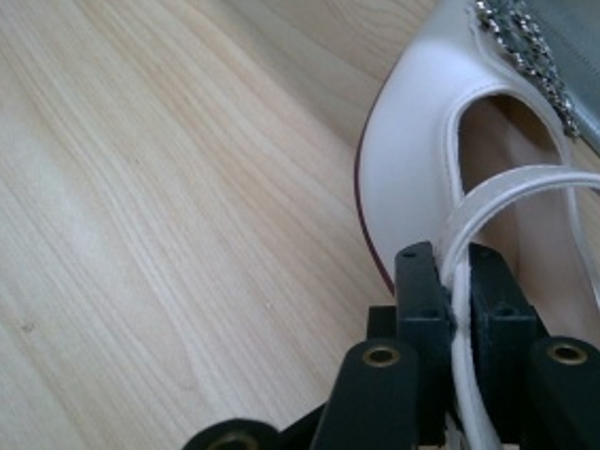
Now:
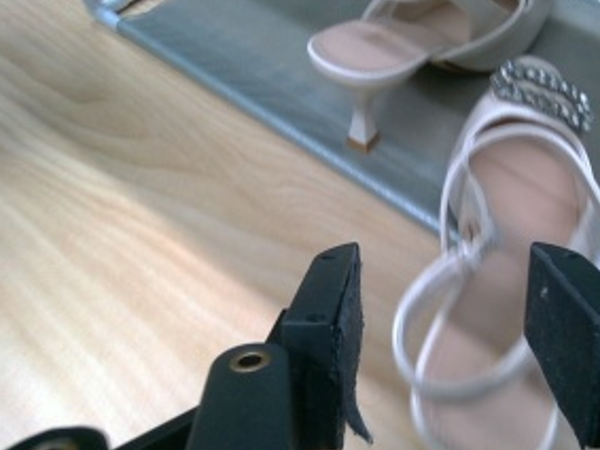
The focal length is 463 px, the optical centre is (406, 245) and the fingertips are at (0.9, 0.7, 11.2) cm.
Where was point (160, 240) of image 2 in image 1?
[210, 31]
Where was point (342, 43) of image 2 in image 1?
out of view
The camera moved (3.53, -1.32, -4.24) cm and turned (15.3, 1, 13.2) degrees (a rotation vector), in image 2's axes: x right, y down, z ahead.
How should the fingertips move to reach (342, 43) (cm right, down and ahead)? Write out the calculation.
Match in image 1: out of view, so can't triangulate
Depth ≈ 23.0 cm
Right of the camera = (x - centre x) × depth / focal length = (342 - 406) × 23.0 / 463 = -3.2 cm
Down from the camera = (y - centre y) × depth / focal length = (43 - 245) × 23.0 / 463 = -10.0 cm
Offset = (right, down, depth) - fingertips = (-3.2, -10.0, 23.0) - (0.9, 0.7, 11.2) = (-4.1, -10.7, 11.8) cm
Between the fingers? no
